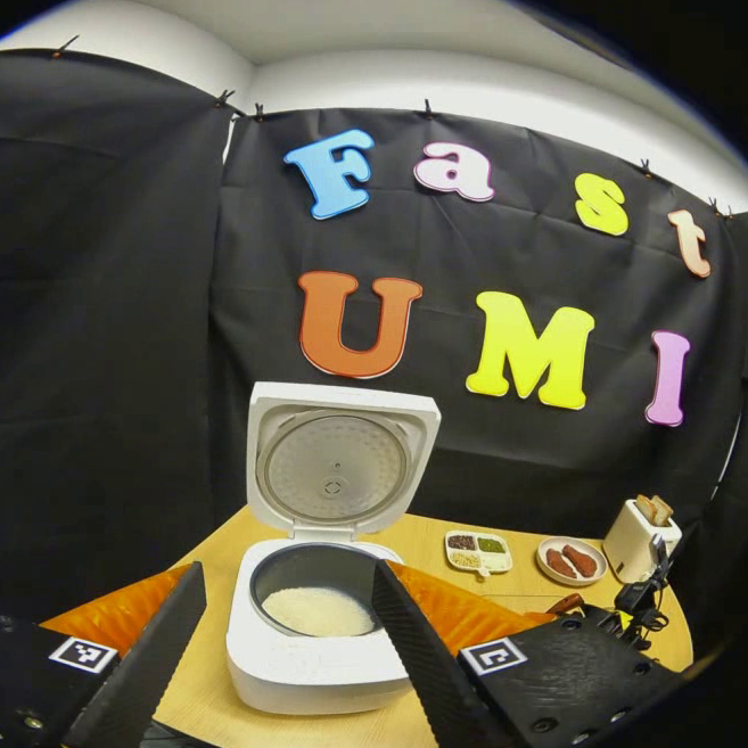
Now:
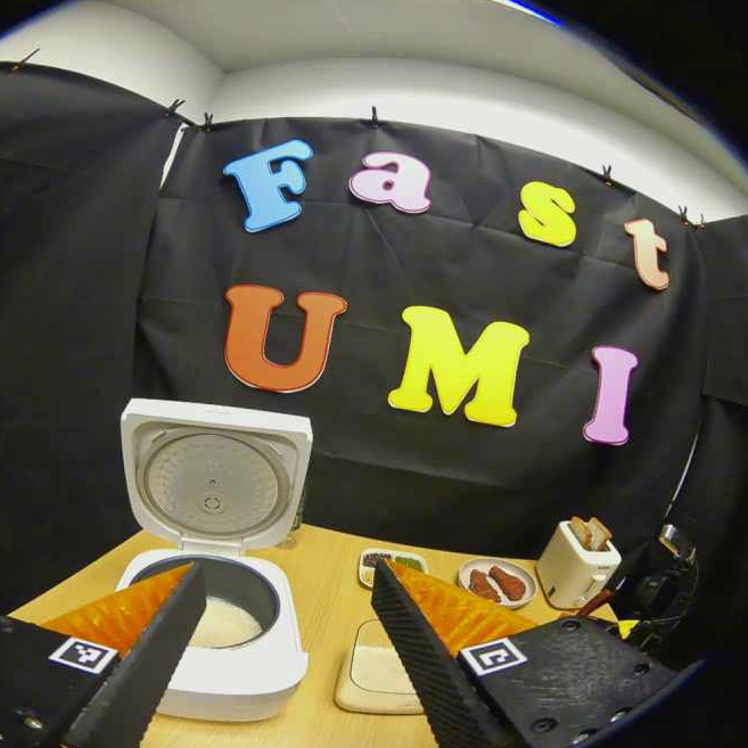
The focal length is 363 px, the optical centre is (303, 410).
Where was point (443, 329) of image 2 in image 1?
[515, 314]
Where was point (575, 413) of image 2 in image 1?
[636, 396]
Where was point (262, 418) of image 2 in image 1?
[390, 398]
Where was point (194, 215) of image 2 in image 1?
[258, 203]
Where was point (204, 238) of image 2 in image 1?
[270, 226]
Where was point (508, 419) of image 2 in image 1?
[578, 402]
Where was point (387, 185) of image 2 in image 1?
[451, 174]
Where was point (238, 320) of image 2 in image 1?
[313, 307]
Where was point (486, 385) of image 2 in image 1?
[558, 369]
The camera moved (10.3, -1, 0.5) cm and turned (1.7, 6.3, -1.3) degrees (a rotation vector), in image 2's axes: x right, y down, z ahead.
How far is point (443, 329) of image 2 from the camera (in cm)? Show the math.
In image 1: (515, 314)
Lens distortion: too large to triangulate
Estimated depth ≈ 81.5 cm
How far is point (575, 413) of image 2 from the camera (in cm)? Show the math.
In image 1: (636, 396)
Lens distortion: too large to triangulate
Estimated depth ≈ 72.8 cm
